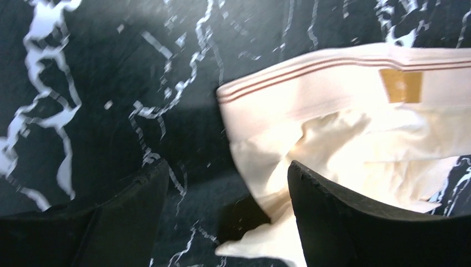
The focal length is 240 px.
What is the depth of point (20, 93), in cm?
11.3
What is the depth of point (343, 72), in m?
0.153
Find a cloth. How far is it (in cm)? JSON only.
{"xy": [357, 110], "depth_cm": 15.8}
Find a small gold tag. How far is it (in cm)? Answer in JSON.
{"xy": [402, 83], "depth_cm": 17.3}
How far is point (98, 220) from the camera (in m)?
0.070
